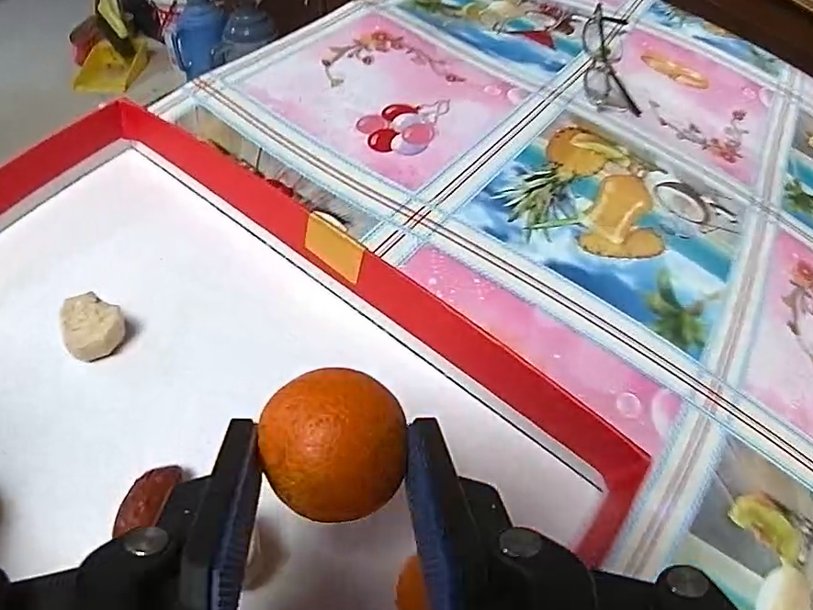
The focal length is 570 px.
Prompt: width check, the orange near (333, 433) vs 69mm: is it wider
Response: no

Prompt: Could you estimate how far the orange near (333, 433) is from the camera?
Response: The depth is 106mm.

